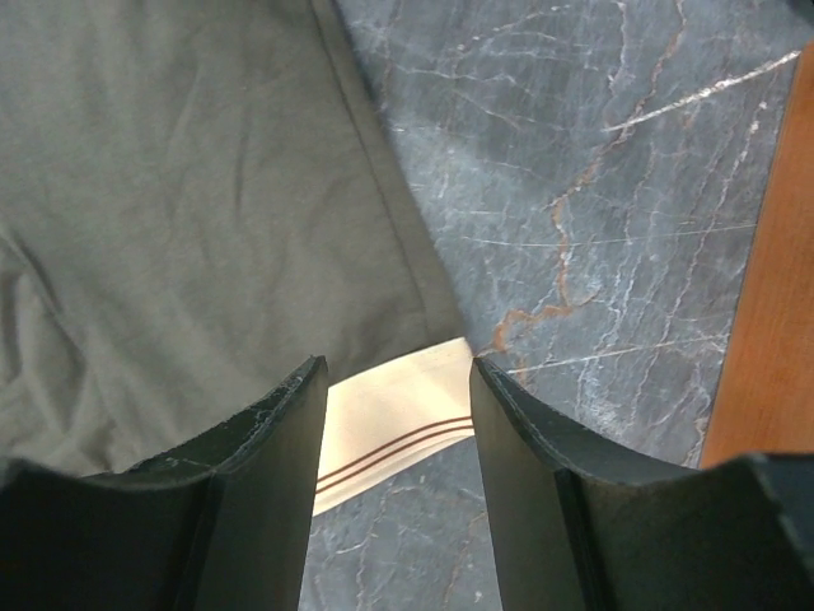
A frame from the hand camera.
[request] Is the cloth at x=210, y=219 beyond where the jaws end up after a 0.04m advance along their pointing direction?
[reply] Yep
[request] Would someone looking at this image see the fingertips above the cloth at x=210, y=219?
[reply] Nope.
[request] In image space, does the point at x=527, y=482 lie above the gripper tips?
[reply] Nope.
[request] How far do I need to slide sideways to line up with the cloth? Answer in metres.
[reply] From here, 0.066m left.
